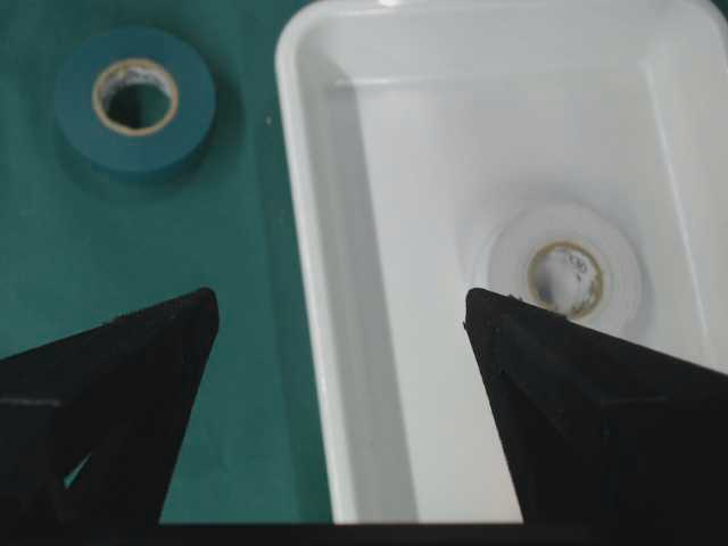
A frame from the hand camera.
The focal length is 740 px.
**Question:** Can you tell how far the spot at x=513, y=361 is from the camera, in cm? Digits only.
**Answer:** 13.1

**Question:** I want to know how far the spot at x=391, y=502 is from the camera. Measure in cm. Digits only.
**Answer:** 32.5

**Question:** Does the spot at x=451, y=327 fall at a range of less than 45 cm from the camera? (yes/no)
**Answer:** yes

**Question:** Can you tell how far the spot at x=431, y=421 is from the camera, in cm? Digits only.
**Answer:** 33.5

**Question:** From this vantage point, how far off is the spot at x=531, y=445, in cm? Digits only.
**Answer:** 12.6

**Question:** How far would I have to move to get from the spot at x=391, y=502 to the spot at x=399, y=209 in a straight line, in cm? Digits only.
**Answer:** 13.4

